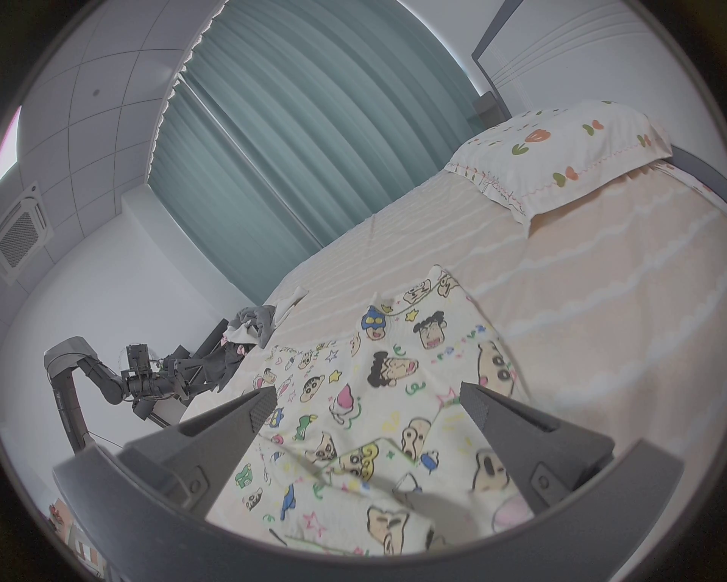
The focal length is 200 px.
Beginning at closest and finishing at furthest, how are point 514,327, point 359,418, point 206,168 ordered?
point 514,327
point 359,418
point 206,168

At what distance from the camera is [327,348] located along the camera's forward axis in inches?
13.70

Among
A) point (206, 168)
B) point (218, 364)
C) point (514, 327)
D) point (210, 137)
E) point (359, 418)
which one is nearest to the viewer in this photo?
point (514, 327)

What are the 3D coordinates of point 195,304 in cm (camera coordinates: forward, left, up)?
(204.5, 216.9, -16.3)

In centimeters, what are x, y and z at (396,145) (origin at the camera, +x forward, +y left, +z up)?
(112.8, -22.4, 98.7)

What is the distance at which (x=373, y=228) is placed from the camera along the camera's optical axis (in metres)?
0.87

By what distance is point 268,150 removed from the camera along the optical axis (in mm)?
1274

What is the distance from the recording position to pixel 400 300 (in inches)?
12.83

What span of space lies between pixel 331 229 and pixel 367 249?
1052mm

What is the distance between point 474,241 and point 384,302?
188 millimetres

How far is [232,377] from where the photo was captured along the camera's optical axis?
0.63 m

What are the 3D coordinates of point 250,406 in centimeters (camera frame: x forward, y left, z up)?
(6.7, 4.7, -4.8)

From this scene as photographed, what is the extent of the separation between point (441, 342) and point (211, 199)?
2443 mm

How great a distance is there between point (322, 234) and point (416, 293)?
1.50 meters

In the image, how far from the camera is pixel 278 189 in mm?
1478

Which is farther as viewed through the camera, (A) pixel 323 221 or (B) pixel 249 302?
(B) pixel 249 302

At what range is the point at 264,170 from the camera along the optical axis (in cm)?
138.3

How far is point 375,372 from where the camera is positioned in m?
0.23

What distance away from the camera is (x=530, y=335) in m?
0.14

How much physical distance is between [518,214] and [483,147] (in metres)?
0.34

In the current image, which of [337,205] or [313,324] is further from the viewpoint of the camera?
[337,205]

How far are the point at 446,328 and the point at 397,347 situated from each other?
0.06m

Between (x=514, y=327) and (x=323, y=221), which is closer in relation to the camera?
(x=514, y=327)
